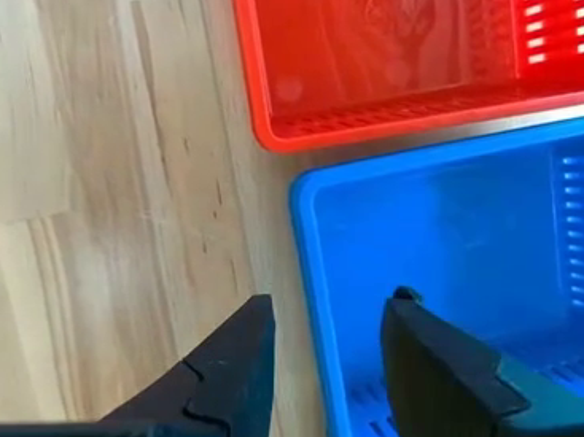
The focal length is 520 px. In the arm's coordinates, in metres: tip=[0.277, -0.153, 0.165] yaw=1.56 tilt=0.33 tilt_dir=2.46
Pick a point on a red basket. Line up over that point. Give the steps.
Red basket: pixel (411, 35)
Where the gripper would land: (230, 228)
Offset right in the image ≈ 0.099 m
Offset up in the image ≈ 0.107 m
Image right, in the arm's axes = (cos(yaw), sin(yaw)) = (cos(1.56), sin(1.56)) = (0.011, 1.000)
Image up, in the arm's axes = (-sin(yaw), cos(yaw)) = (-1.000, 0.011)
Move = offset right × image right + offset up × image up = 0.099 × (0.011, 1.000) + 0.107 × (-1.000, 0.011) = (-0.106, 0.100) m
New position = tip + move = (0.277, -0.153) + (-0.106, 0.100) = (0.171, -0.053) m
Length of the move = √((-0.106)² + 0.100²) = 0.146 m
Already lined up (within 0.02 m)? 0.146 ≥ 0.02, so no
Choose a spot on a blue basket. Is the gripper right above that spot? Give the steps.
Blue basket: pixel (524, 223)
Where the gripper would land: (230, 228)
Offset right in the image ≈ 0.177 m
Offset up in the image ≈ 0.001 m
Image right, in the arm's axes = (cos(yaw), sin(yaw)) = (cos(1.56), sin(1.56)) = (0.011, 1.000)
Image up, in the arm's axes = (-sin(yaw), cos(yaw)) = (-1.000, 0.011)
Move = offset right × image right + offset up × image up = 0.177 × (0.011, 1.000) + 0.001 × (-1.000, 0.011) = (0.001, 0.177) m
New position = tip + move = (0.277, -0.153) + (0.001, 0.177) = (0.278, 0.024) m
Length of the move = √(0.001² + 0.177²) = 0.177 m
Lined up (within 0.02 m)? 0.177 ≥ 0.02, so no
